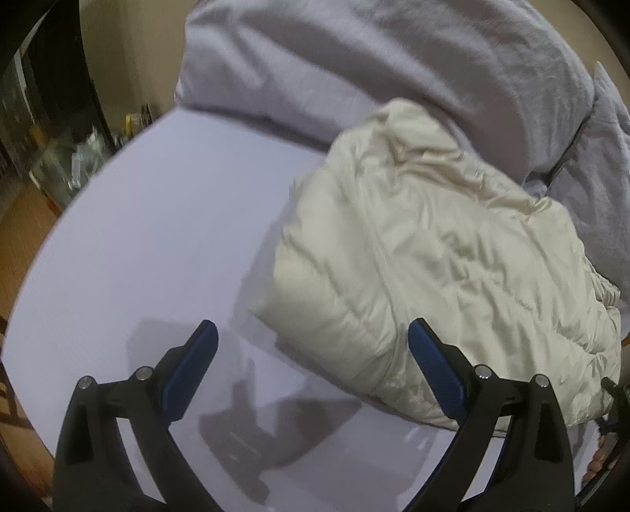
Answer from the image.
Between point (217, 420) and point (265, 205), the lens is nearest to point (217, 420).
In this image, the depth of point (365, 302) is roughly 0.110 meters.
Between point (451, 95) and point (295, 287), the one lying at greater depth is point (451, 95).
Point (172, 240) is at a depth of 0.186 meters.
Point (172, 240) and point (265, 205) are 0.092 meters apart.
